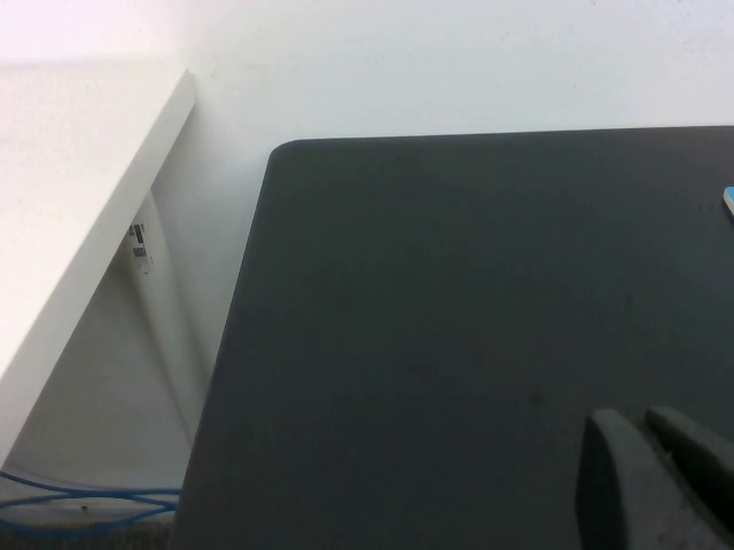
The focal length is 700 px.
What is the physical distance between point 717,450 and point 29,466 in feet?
3.476

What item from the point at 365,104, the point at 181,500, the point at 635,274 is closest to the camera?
the point at 181,500

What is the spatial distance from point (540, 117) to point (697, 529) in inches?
24.65

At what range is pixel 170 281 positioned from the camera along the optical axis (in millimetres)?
760

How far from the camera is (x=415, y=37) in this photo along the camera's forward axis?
2.044 ft

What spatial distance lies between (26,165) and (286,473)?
343mm

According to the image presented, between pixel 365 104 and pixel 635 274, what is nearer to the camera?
pixel 635 274

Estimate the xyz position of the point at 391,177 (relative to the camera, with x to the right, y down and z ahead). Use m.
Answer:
(0.019, -0.091, 0.607)

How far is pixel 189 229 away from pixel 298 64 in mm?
229

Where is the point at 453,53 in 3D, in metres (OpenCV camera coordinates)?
(0.075, -0.205, 0.630)

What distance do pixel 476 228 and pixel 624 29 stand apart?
236 millimetres

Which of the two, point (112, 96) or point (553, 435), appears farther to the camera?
point (112, 96)

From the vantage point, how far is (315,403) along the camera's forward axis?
41.1 cm

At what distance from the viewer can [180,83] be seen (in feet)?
2.136

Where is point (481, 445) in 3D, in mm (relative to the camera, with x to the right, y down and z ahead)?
(61, 90, 384)

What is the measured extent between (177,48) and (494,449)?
0.473 metres

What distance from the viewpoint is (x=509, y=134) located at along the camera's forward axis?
2.156ft

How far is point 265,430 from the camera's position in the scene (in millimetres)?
397

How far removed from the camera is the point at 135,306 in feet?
2.557

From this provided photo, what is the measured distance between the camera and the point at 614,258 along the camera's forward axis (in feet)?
1.661

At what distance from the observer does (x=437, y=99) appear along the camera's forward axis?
0.655 meters

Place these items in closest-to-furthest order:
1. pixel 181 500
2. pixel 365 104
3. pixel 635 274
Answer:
pixel 181 500, pixel 635 274, pixel 365 104
